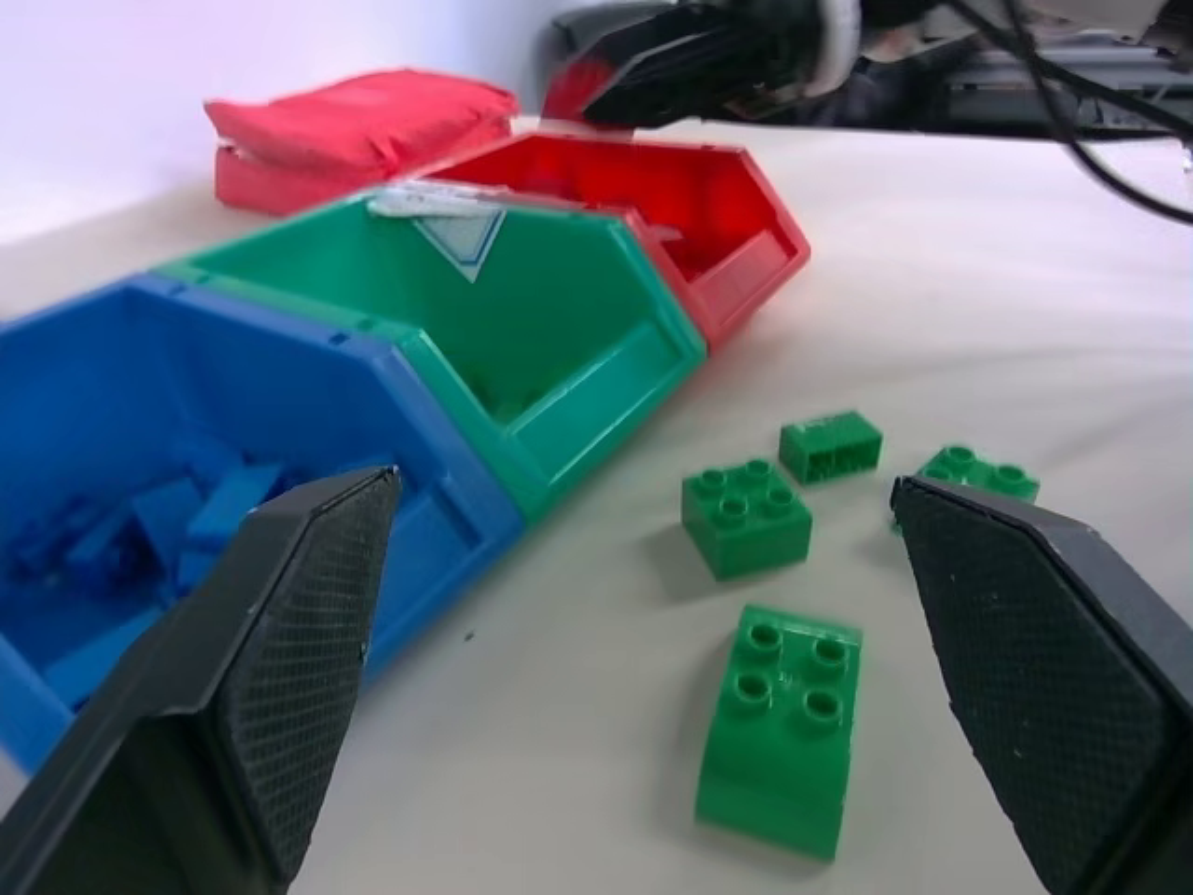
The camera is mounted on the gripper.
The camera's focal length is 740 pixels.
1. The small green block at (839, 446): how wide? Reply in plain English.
0.021 m
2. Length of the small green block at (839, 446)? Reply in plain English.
Probably 0.036 m.
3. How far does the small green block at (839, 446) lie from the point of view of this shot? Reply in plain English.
The camera is 0.263 m from the small green block at (839, 446).
